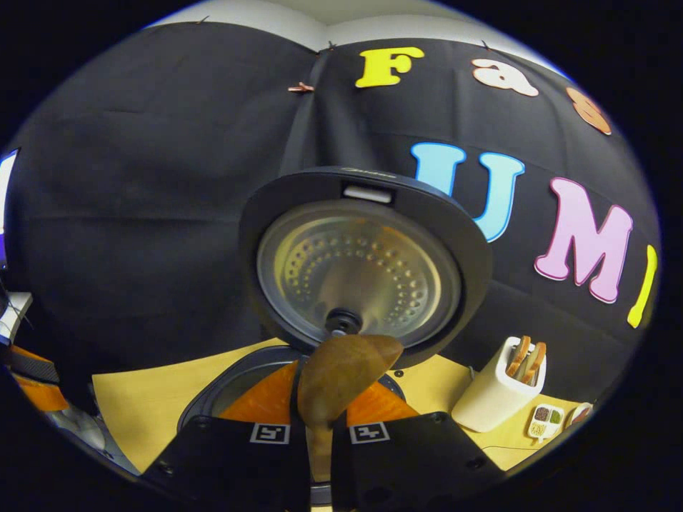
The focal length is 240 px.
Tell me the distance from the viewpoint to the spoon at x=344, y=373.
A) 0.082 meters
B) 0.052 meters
A
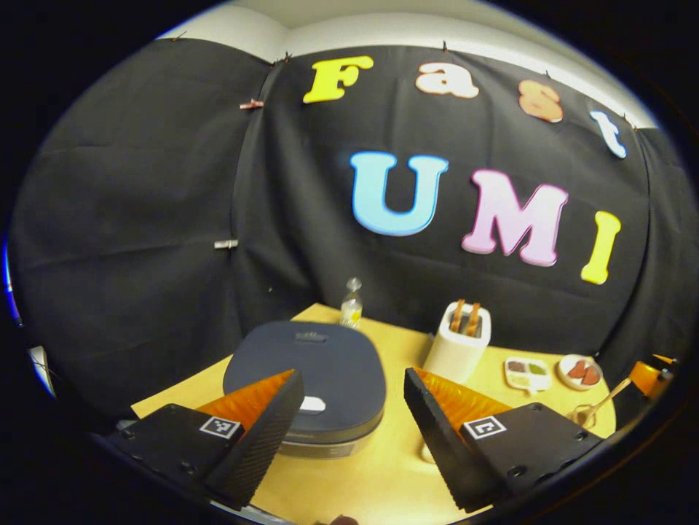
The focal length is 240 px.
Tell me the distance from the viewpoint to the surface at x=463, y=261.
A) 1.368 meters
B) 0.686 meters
B
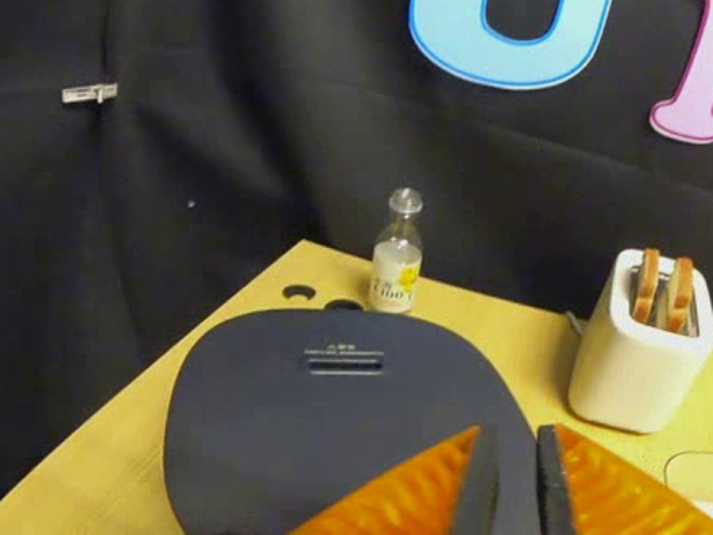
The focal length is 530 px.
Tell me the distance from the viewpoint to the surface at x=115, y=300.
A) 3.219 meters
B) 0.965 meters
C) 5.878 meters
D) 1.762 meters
B
